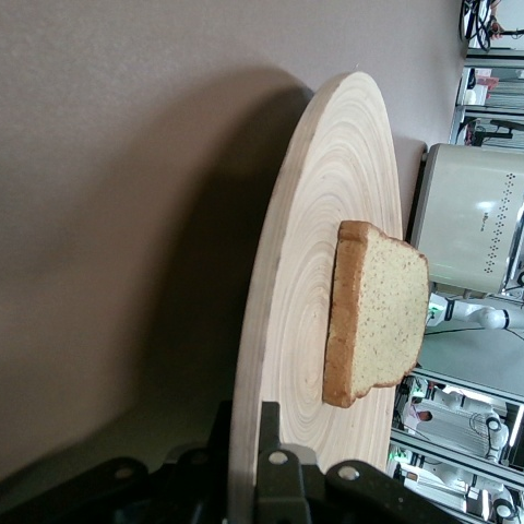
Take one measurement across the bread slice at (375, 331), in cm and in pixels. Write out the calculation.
Physical size ≈ 9.1 cm
Opposite edges: (370, 387), (386, 235)
Size in pixels = √((386 - 370)² + (387 - 235)²) = 153 px
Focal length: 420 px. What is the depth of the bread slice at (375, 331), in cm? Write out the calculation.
Distance from the camera = focal length × physical size / size in pixels = 420 × 9.1 / 153 = 25.0 cm
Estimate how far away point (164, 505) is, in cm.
9.0
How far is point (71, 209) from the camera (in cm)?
10.2
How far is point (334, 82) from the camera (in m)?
0.173
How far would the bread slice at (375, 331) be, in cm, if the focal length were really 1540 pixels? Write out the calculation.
Distance from the camera = focal length × physical size / size in pixels = 1540 × 9.1 / 153 = 91.6 cm
